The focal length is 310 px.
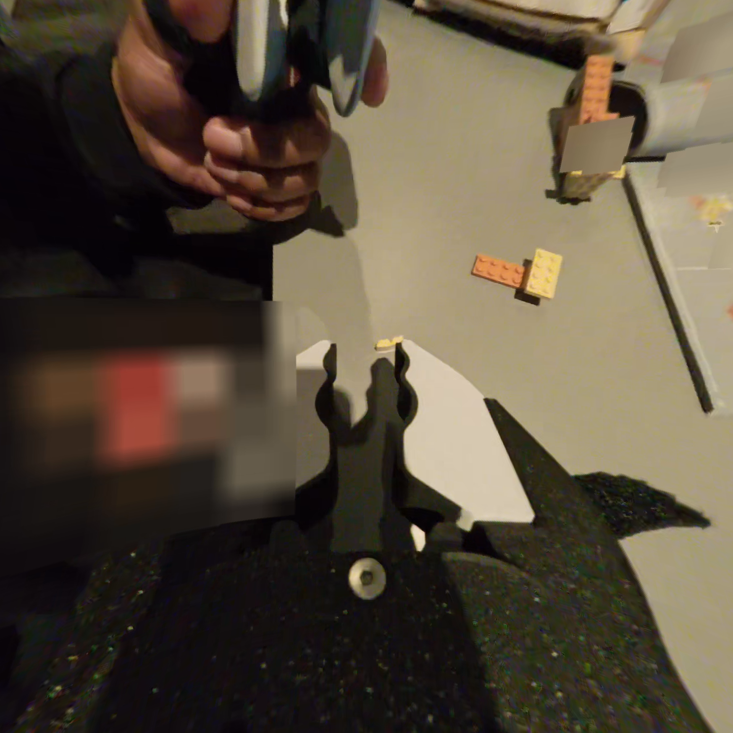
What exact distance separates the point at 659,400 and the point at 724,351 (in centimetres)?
5.2

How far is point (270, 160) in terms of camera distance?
151 millimetres

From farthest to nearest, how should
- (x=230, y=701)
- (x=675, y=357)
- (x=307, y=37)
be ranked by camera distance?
(x=675, y=357) → (x=307, y=37) → (x=230, y=701)

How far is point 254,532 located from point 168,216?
0.820ft

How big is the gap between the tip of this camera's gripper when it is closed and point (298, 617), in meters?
0.110

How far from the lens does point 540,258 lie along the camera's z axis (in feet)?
0.637

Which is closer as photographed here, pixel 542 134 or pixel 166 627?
pixel 166 627

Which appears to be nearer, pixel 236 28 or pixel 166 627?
pixel 166 627

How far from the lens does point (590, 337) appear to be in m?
0.191

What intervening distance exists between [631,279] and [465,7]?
27.8 cm

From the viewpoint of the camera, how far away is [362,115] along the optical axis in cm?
25.1

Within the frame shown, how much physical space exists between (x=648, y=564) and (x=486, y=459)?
157 mm

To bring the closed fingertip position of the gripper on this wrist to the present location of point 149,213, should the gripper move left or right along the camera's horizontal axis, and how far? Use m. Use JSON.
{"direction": "left", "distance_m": 0.152}

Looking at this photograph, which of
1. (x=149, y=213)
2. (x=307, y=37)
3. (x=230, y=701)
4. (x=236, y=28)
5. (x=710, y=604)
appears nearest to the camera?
(x=230, y=701)

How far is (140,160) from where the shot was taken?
18.6 cm

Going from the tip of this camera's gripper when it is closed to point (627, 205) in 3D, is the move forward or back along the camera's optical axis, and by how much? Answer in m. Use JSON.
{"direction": "forward", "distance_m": 0.078}

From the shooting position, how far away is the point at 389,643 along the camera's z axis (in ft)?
0.141

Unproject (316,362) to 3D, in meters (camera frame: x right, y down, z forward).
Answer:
(-0.018, -0.001, 0.110)

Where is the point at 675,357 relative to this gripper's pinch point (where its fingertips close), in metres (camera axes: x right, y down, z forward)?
(0.188, 0.004, 0.043)

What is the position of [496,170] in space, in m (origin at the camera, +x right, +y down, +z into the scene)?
(0.098, -0.149, 0.233)

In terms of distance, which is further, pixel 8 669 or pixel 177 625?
pixel 8 669

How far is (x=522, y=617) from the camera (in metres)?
0.046

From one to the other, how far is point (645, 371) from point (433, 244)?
15.2 centimetres

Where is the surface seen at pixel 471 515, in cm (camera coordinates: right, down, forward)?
(2.1, 3.1, 6.3)

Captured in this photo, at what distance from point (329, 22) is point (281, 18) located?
1.51 inches

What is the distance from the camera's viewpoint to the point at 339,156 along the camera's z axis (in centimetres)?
23.8

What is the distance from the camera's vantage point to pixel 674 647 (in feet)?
0.471
